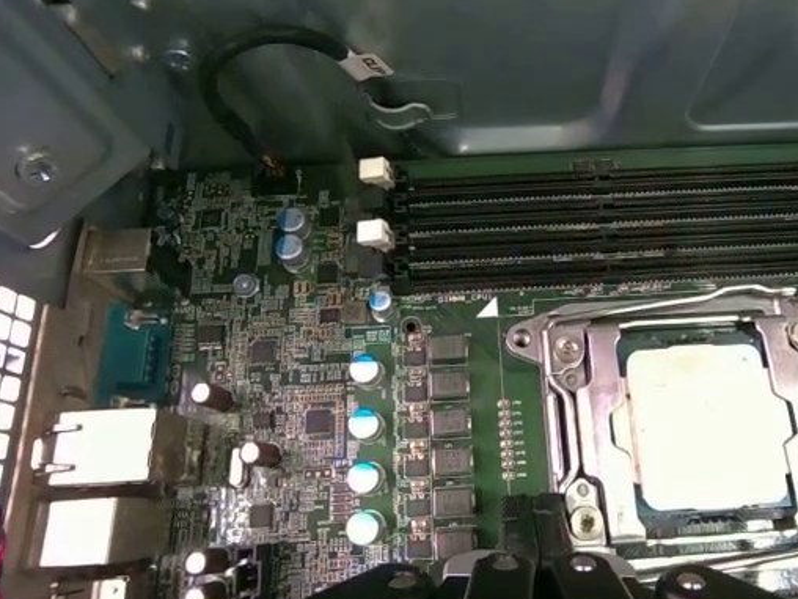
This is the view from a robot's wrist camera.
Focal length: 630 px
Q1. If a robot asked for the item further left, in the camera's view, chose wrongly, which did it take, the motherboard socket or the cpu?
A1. the cpu

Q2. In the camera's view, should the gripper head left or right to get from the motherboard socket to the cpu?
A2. right

